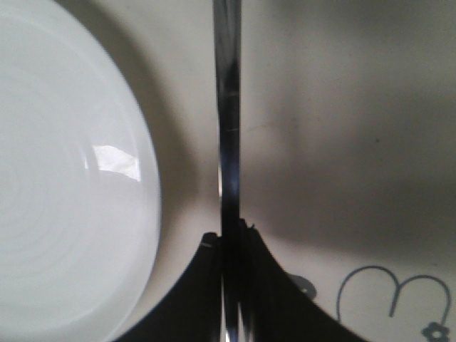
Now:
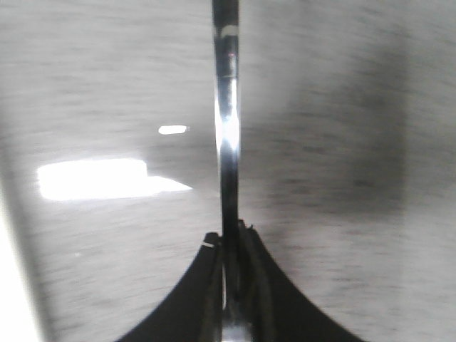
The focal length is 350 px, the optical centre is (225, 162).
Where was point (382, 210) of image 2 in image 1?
out of view
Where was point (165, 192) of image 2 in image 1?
out of view
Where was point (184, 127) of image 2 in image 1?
out of view
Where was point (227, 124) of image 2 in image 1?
moved
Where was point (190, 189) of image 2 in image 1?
out of view
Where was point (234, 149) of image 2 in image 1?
moved
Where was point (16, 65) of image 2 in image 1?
out of view
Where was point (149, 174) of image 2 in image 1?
out of view
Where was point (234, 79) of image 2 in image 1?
moved
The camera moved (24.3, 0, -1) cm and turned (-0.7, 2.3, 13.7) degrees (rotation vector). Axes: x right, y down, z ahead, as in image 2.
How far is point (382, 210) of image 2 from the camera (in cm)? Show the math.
In image 1: out of view, so can't triangulate
Depth by eye ≈ 16.3 cm
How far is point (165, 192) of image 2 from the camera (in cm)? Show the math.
In image 1: out of view, so can't triangulate
Depth by eye ≈ 16.5 cm
